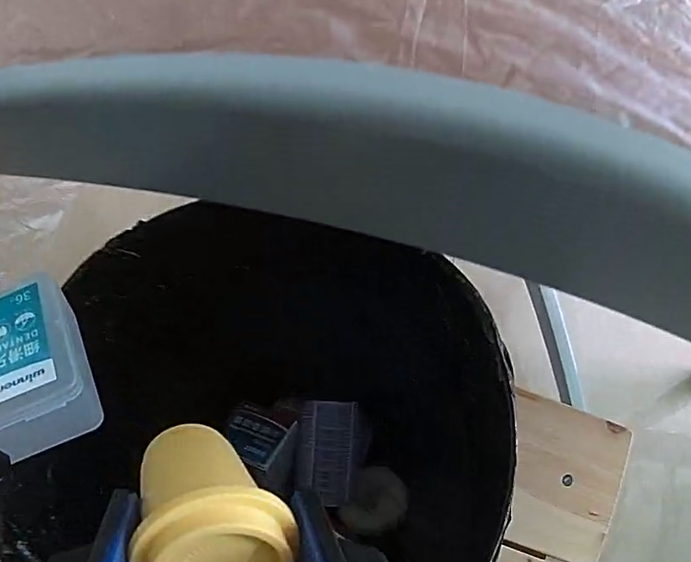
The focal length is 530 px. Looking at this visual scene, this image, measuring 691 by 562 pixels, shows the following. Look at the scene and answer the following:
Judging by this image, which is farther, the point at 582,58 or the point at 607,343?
the point at 607,343

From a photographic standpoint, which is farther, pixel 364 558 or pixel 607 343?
pixel 607 343

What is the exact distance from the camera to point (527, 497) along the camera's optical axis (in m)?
0.478

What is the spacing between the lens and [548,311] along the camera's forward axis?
1.008 metres

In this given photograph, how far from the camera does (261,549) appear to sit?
0.304ft

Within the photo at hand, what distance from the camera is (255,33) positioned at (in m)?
0.133

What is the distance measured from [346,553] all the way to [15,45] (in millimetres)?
195

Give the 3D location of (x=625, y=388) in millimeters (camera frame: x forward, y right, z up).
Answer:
(1023, 614, -193)

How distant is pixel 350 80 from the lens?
3.57 inches

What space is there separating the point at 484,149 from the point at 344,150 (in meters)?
0.027

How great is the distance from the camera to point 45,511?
218 millimetres

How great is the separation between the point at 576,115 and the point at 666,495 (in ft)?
3.785

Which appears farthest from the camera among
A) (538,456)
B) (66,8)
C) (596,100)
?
(538,456)

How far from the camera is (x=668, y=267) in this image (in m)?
0.087

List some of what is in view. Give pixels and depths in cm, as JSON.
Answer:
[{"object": "yellow cup", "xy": [212, 534], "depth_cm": 8.7}]

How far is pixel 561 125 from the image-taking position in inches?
3.18

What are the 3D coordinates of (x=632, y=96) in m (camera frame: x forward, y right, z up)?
(0.112, 0.072, 0.047)

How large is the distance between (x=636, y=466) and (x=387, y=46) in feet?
3.625
